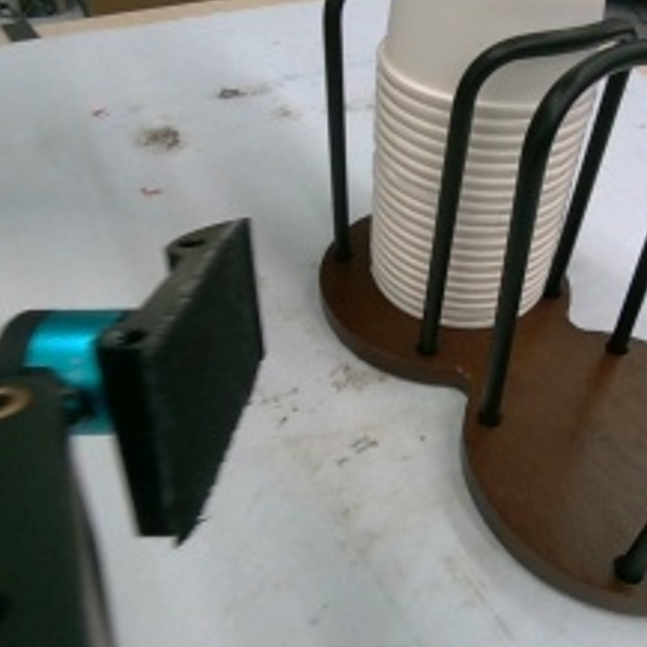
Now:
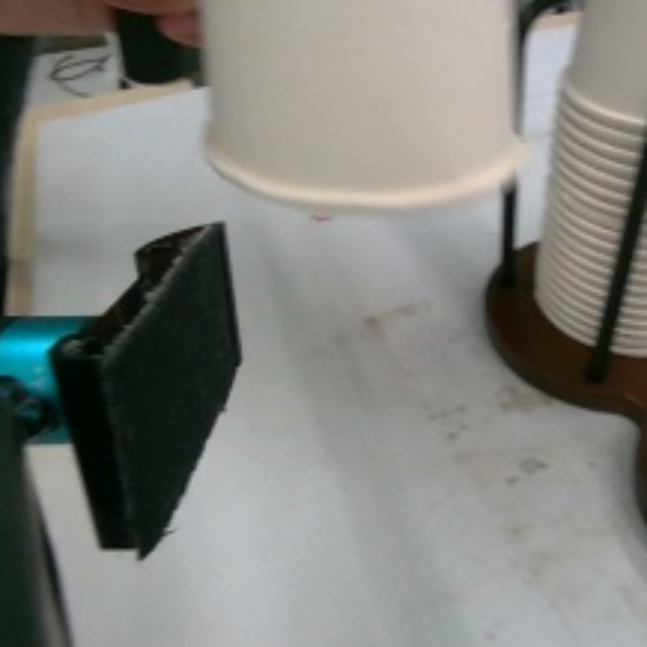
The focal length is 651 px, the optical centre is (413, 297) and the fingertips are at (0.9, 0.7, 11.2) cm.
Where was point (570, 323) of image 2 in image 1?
[401, 297]
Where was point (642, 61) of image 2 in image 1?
[451, 36]
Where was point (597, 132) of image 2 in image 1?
[412, 108]
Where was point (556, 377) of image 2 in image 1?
[389, 353]
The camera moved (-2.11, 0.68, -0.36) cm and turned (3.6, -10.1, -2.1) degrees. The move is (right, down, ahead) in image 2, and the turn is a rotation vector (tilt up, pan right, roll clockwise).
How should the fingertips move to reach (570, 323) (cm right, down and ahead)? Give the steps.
In image 1: (401, 297)
Lens distortion: small
Corrected for the turn = (401, 297) rotated by (-3.6, 10.1, 2.1) degrees = (516, 340)
Disparity in x = 516 - 570 = -54 px
Pixels from centre = 516 - 413 = 103 px
Depth = (focal length * move right - pixels from centre * move ahead) / disparity = (651 * (-2.11) - 103 * (-0.36)) / (-54) = (-1373.61 - (-37.08)) / (-54) = -1336.53 / (-54) = 24.8 cm
Right of the camera = (x - centre x) * depth / focal length = (570 - 413) * 24.8 / 651 = 6.0 cm
Down from the camera = (y - centre y) * depth / focal length = (323 - 297) * 24.8 / 651 = 1.0 cm
Offset = (right, down, depth) - fingertips = (6.0, 1.0, 24.8) - (0.9, 0.7, 11.2) = (5.1, 0.3, 13.6) cm
Would closing now pinch that exact spot? no
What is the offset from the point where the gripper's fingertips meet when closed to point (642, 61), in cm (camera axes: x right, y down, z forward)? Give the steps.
In image 1: (451, 36)
Lens distortion: small
Corrected for the turn = (451, 36) rotated by (-3.6, 10.1, 2.1) degrees = (575, 80)
Disparity in x = 575 - 642 = -67 px
Pixels from centre = 575 - 413 = 162 px
Depth = (focal length * move right - pixels from centre * move ahead) / disparity = (651 * (-2.11) - 162 * (-0.36)) / (-67) = (-1373.61 - (-58.32)) / (-67) = -1315.29 / (-67) = 19.6 cm
Right of the camera = (x - centre x) * depth / focal length = (642 - 413) * 19.6 / 651 = 6.9 cm
Down from the camera = (y - centre y) * depth / focal length = (61 - 297) * 19.6 / 651 = -7.1 cm
Offset = (right, down, depth) - fingertips = (6.9, -7.1, 19.6) - (0.9, 0.7, 11.2) = (6.0, -7.8, 8.4) cm
Would closing now pinch that exact spot? no
